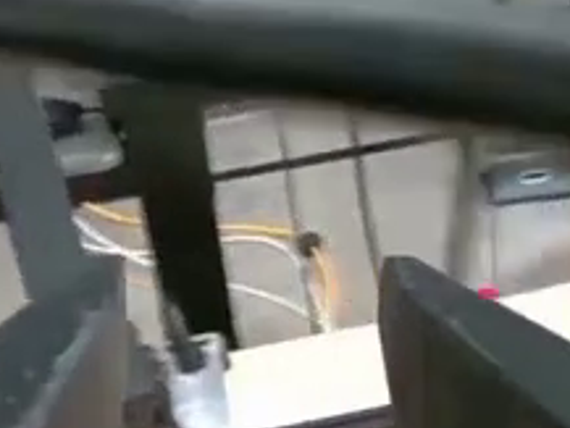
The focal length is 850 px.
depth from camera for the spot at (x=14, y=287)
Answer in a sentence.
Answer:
Looking through the camera, the spot at (x=14, y=287) is about 2.28 m away.
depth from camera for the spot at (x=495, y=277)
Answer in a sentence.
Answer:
Looking through the camera, the spot at (x=495, y=277) is about 2.13 m away.
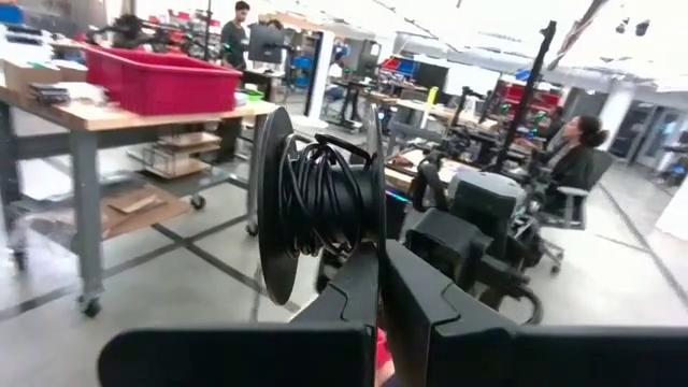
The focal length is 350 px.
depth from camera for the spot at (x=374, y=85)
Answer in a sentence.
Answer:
Looking through the camera, the spot at (x=374, y=85) is about 5.78 m away.
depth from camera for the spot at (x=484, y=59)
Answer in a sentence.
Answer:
Looking through the camera, the spot at (x=484, y=59) is about 5.23 m away.
